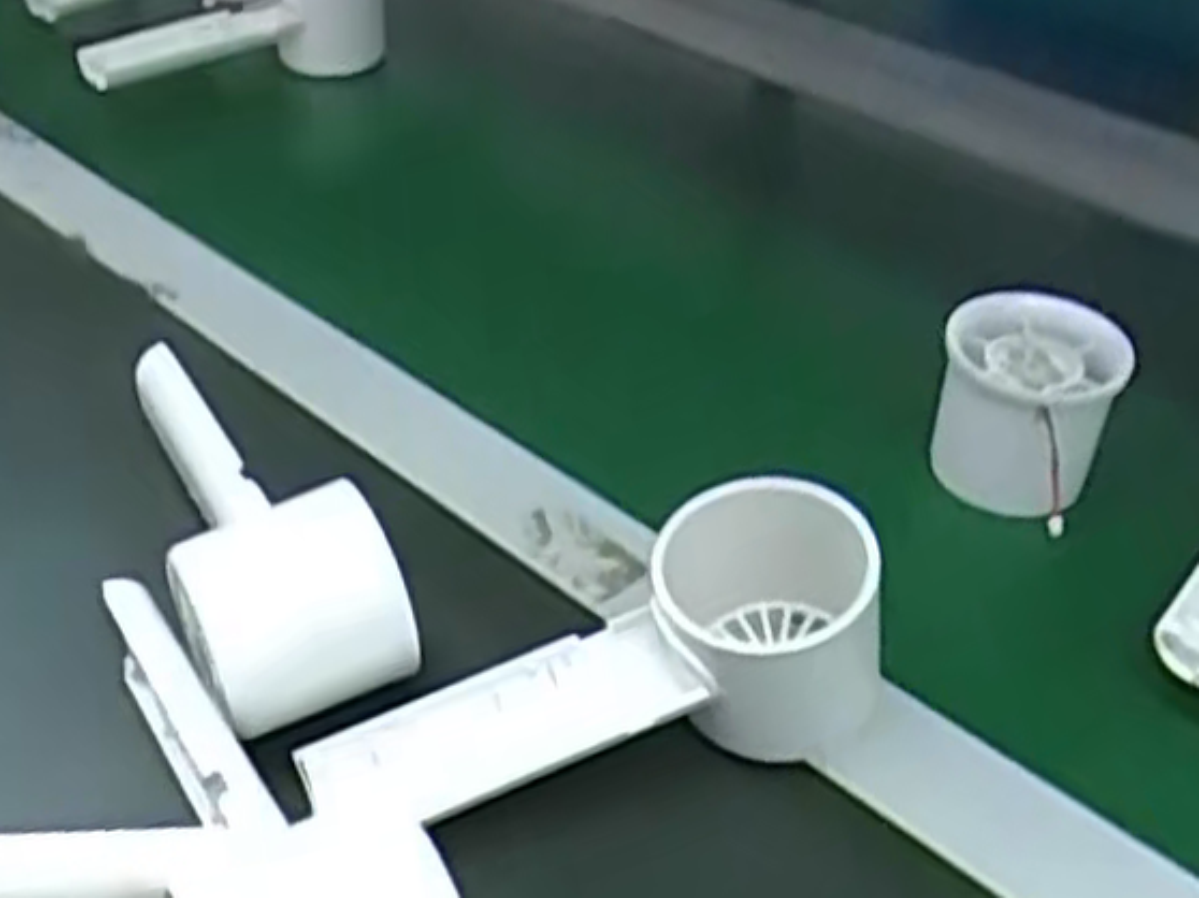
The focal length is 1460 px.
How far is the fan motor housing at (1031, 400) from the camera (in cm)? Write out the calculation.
Endpoints: (1062, 296), (969, 506)
Physical span: about 7.3 cm
Span in pixels = sqrt((1062 - 969)^2 + (506 - 296)^2) = 230 px
Distance from the camera = focal length * physical span / span in pixels = 1460 * 7.3 / 230 = 46.3 cm
